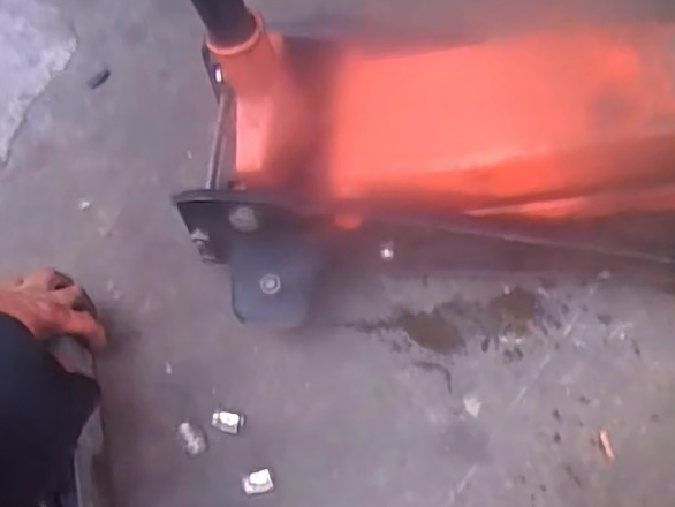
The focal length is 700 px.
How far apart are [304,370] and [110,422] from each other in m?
0.18

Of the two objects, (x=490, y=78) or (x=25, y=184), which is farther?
(x=25, y=184)

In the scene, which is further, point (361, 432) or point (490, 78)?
point (361, 432)

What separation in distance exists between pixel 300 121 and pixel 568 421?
35.5 cm

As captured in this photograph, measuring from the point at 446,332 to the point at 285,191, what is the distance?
0.22 m

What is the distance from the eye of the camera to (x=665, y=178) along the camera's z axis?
21.11 inches

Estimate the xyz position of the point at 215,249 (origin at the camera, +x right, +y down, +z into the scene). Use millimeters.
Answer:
(-110, -4, 629)

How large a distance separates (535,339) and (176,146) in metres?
0.47

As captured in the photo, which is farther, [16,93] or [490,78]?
[16,93]

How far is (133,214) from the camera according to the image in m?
0.74

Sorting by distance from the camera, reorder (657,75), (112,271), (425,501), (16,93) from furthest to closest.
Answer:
(16,93)
(112,271)
(425,501)
(657,75)

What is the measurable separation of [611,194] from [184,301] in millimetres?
412

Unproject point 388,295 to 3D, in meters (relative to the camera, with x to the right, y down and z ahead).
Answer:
(0.049, 0.040, 0.669)

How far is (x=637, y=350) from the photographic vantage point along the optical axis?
0.65 meters

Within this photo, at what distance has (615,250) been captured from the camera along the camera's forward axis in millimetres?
577

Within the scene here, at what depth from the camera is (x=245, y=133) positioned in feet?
1.88

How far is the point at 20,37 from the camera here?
0.91 m

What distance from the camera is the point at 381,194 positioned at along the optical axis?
1.862ft

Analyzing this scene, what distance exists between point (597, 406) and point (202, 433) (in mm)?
358

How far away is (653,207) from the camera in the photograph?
0.56 metres

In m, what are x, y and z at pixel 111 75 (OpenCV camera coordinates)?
(-0.278, -0.218, 0.855)

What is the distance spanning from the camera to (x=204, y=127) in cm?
83.6

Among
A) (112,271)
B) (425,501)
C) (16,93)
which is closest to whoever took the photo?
(425,501)
